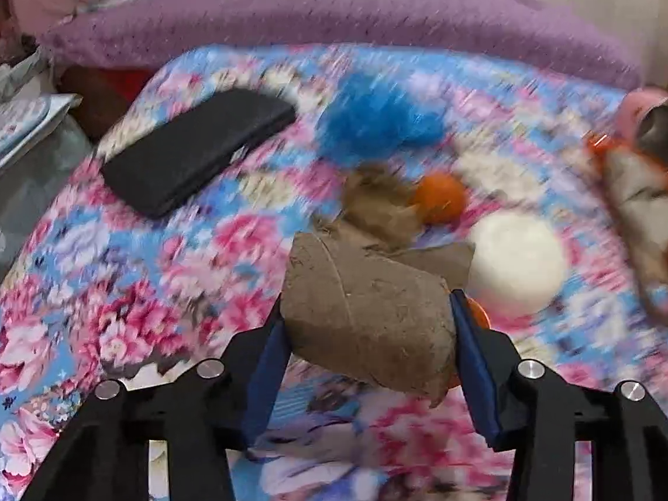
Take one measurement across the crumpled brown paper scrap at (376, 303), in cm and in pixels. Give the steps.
Real span ≈ 4.0 cm
Opposite edges: (353, 378), (391, 259)
Span in the image = √((391 − 353)² + (378 − 259)²) = 125 px
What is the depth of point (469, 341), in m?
0.090
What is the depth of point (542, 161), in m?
0.265
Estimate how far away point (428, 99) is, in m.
0.318
